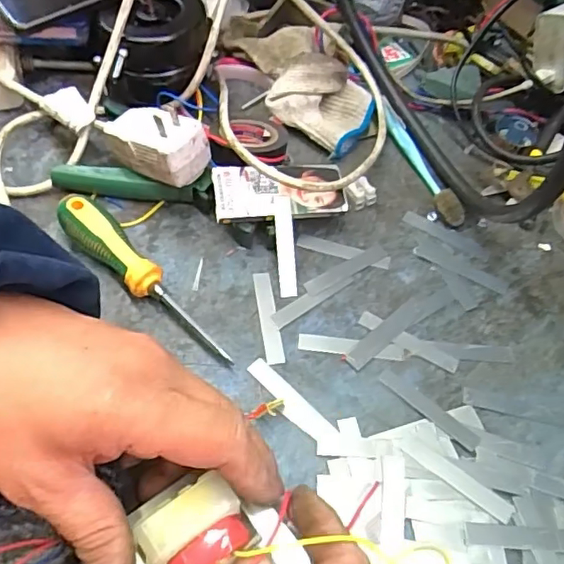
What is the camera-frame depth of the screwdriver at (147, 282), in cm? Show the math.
Opposite edges: (63, 197), (231, 365)
Actual span across the line of sight ≈ 14.9 cm
Span in the image = √((231 - 63)² + (365 - 197)²) = 238 px
Focal length ≈ 570 px
Distance = focal length × actual span / span in the image = 570 × 14.9 / 238 = 35.7 cm
